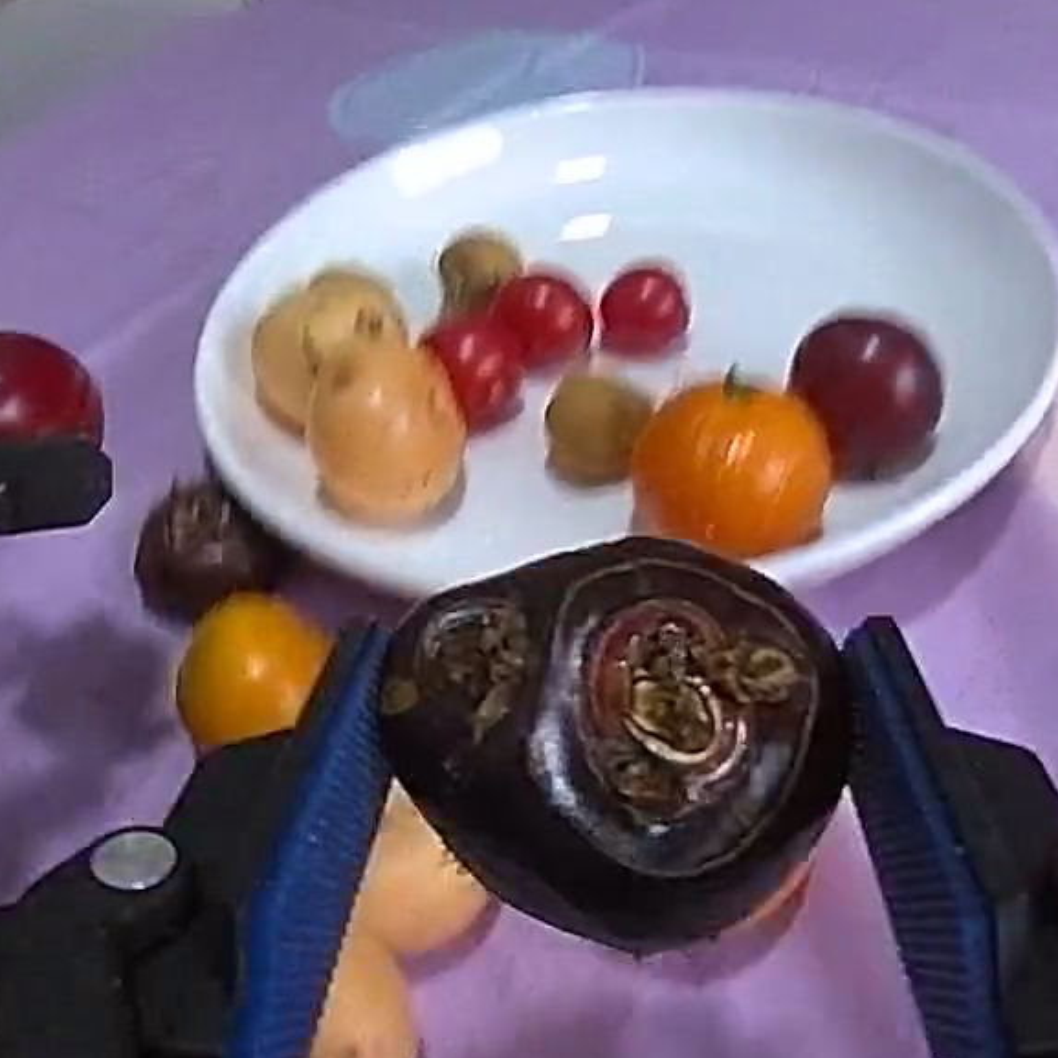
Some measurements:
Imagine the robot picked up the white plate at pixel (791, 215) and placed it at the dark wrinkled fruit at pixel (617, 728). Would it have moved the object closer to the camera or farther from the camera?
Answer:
closer
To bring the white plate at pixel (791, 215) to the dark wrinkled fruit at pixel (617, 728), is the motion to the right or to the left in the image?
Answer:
left
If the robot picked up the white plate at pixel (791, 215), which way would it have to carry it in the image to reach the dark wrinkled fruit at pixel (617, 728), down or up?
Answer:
down
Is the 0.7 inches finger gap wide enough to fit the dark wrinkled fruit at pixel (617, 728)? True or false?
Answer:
False
